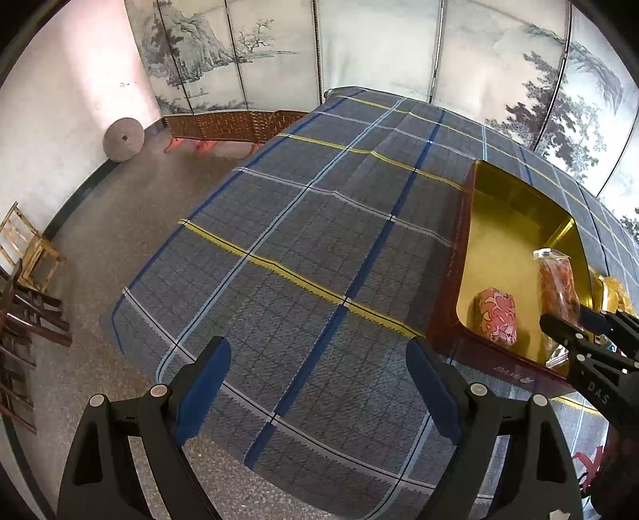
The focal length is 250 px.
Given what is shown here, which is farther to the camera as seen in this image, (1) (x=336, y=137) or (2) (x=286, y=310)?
(1) (x=336, y=137)

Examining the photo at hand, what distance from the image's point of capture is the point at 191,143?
66.12 inches

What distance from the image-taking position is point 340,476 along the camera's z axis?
127mm

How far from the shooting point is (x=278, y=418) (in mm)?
153

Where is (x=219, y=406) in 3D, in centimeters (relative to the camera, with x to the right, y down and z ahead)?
(-7.6, 10.3, 15.7)

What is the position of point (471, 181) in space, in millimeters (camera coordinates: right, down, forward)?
(163, -95, 212)

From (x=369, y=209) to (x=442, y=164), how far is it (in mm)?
166

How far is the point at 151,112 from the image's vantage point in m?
1.811

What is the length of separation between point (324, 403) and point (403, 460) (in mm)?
75

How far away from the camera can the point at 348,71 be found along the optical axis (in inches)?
31.31

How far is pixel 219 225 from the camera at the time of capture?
0.254m

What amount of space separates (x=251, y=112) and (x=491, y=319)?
150.9 centimetres

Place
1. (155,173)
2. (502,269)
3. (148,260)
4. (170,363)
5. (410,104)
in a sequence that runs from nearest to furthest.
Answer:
(170,363), (502,269), (148,260), (410,104), (155,173)

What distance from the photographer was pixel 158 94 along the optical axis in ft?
4.001

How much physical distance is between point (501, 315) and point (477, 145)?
371 mm

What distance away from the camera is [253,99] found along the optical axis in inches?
43.35

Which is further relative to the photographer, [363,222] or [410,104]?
[410,104]
